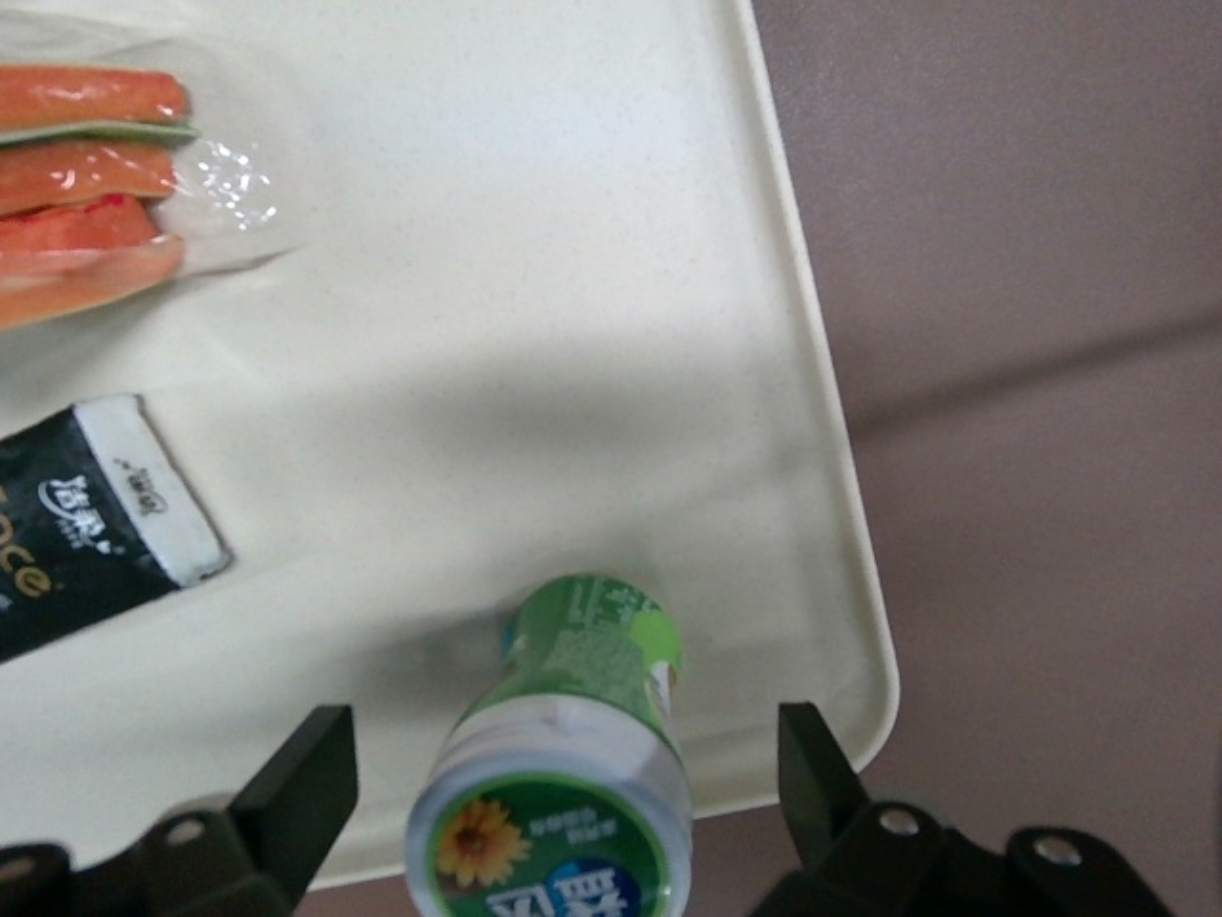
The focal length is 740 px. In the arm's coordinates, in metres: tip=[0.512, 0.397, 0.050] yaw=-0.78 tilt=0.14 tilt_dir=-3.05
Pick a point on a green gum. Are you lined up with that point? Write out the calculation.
Green gum: at (575, 738)
Where the gripper would land: (573, 712)
Error right in the image ≈ 0.005 m
Error up in the image ≈ 0.008 m, ignoring height (the point only appears below the landing spot because of the viewpoint)
Image right, in the arm's axes = (cos(yaw), sin(yaw)) = (cos(-0.78), sin(-0.78)) = (0.711, -0.703)
Image up, in the arm's axes = (-sin(yaw), cos(yaw)) = (0.703, 0.711)
Move = error right × image right + error up × image up = 0.005 × (0.711, -0.703) + 0.008 × (0.703, 0.711) = (0.009, 0.002) m
New position = tip + move = (0.512, 0.397) + (0.009, 0.002) = (0.521, 0.399) m
Distance to move = √(0.009² + 0.002²) = 0.009 m
Lined up (within 0.02 m)? 0.009 < 0.02, so yes
